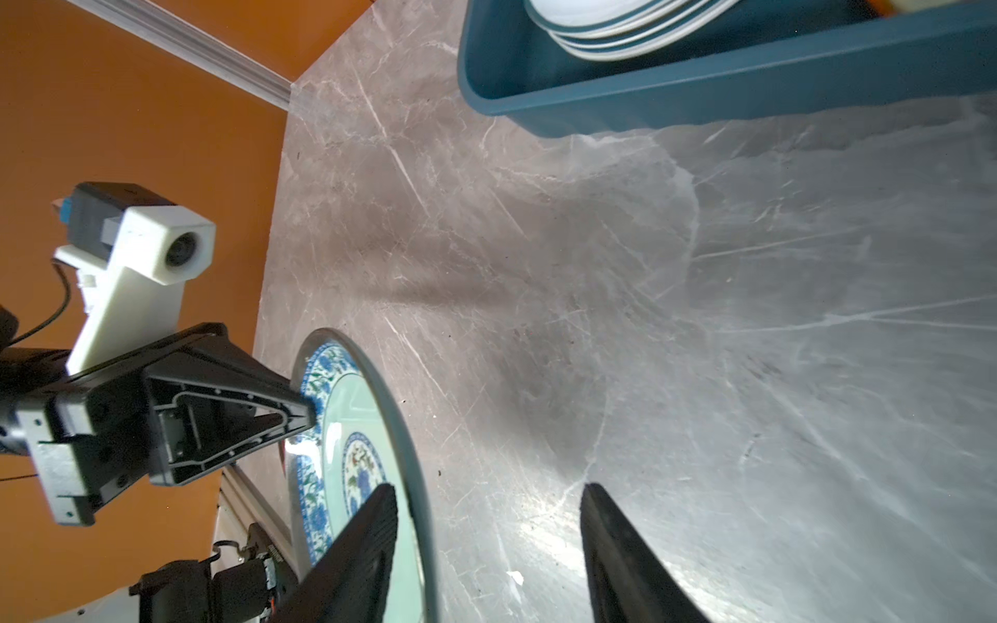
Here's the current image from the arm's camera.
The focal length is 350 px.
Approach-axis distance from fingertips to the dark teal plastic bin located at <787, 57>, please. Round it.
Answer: 7 cm from the fingertips.
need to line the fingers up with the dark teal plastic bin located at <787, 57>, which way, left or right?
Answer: I'd say right.
